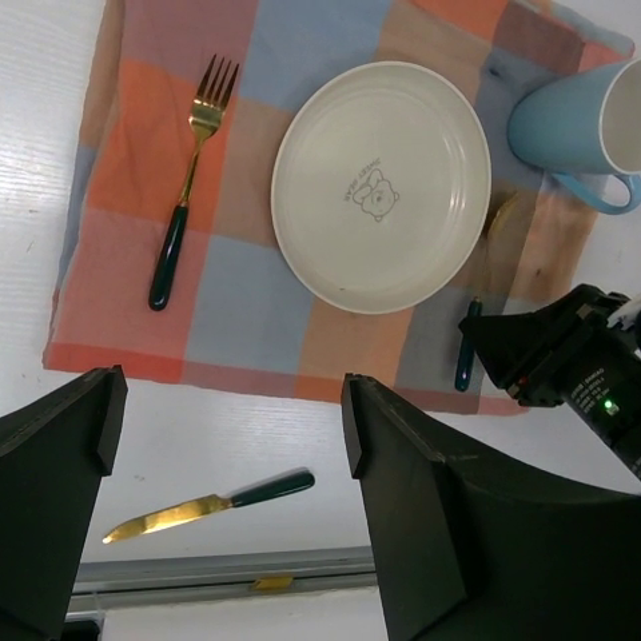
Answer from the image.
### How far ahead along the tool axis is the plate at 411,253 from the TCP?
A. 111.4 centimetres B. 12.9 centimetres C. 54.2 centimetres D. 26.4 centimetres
D.

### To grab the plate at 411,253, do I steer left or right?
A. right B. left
A.

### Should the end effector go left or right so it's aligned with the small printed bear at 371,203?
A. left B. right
B.

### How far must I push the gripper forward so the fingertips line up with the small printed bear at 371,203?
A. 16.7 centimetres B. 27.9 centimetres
B.

